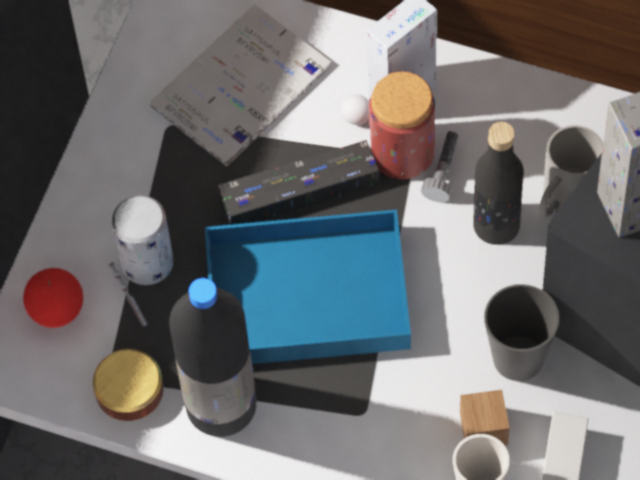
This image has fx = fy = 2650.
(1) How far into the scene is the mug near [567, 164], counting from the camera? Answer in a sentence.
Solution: Its depth is about 338 centimeters.
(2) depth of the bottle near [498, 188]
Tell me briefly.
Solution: Estimated at 322 centimeters.
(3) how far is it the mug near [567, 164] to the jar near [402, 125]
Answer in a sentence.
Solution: My estimate is 24 centimeters.
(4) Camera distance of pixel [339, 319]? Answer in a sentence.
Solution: It's roughly 330 centimeters from the lens.
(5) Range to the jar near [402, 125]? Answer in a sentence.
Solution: It's 327 centimeters away.
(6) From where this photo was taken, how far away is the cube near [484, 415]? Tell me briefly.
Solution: Roughly 318 centimeters.
